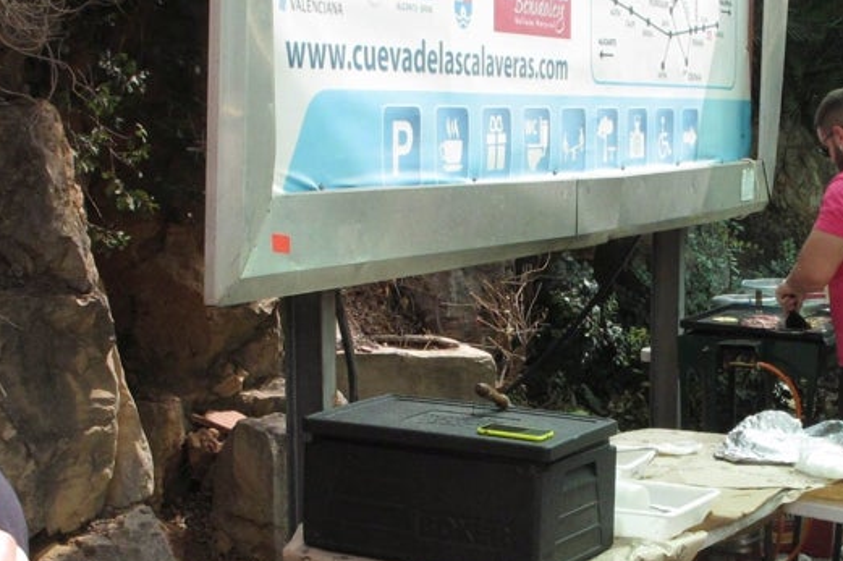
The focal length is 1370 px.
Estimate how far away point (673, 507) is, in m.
4.01
